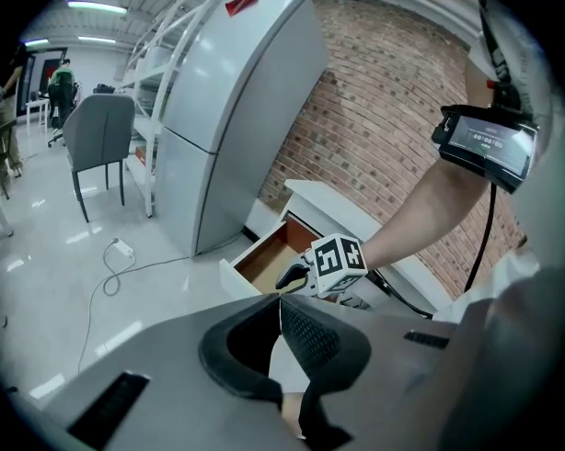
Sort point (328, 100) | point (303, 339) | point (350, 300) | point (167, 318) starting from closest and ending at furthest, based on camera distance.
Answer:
1. point (303, 339)
2. point (167, 318)
3. point (328, 100)
4. point (350, 300)

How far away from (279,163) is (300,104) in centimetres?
44.2

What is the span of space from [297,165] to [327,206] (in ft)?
2.190

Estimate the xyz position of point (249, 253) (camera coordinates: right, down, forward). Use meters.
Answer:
(-0.092, 0.081, 0.381)

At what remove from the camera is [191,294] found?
0.685 meters

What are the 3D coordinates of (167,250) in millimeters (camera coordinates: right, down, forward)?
(-790, 171, 791)

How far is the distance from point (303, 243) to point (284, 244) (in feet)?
0.267

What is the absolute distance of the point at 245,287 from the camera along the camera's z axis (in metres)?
0.266

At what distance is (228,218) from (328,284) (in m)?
0.871

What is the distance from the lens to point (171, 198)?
68.6 cm

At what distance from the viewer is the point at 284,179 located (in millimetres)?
1028

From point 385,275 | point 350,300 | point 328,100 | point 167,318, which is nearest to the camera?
point 385,275

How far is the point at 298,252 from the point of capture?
1.857 ft

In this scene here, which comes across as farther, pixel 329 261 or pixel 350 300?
pixel 350 300

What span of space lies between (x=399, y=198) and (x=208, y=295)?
134.3 cm

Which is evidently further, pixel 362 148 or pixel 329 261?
pixel 362 148

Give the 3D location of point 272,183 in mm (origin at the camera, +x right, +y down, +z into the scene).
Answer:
(-76, -338, 1079)

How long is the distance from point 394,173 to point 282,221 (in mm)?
793

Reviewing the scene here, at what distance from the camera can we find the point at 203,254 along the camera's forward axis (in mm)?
918

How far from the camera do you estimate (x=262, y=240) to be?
0.416 meters

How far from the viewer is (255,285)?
0.414 metres

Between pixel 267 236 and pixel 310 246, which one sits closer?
pixel 267 236

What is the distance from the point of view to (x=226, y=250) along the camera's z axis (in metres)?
1.059
